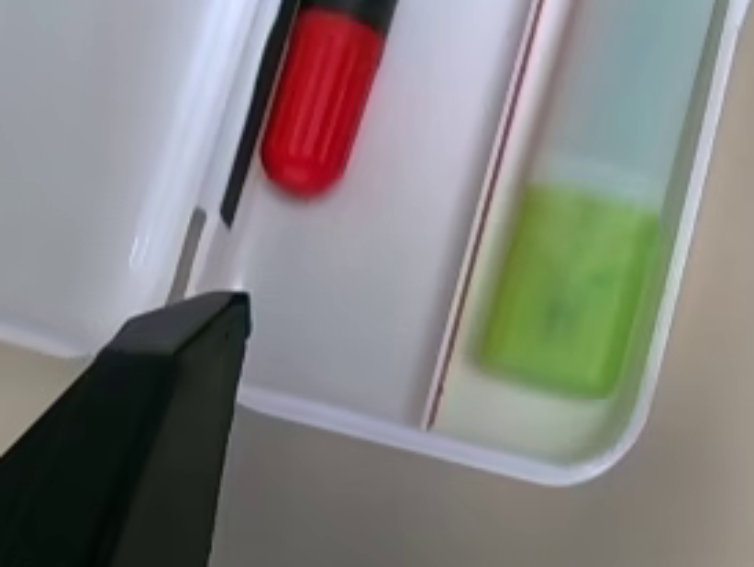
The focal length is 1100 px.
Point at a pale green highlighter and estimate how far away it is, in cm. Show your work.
Pixel: (587, 235)
Edges: (554, 91), (683, 128)
Size in the image = √((683 − 554)² + (128 − 91)²) = 134 px
Actual size ≈ 2.5 cm
Distance from the camera = focal length × actual size / size in the image = 1100 × 2.5 / 134 = 20.5 cm
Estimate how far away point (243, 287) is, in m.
0.204
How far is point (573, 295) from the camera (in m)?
0.193
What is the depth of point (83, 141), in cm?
17.0
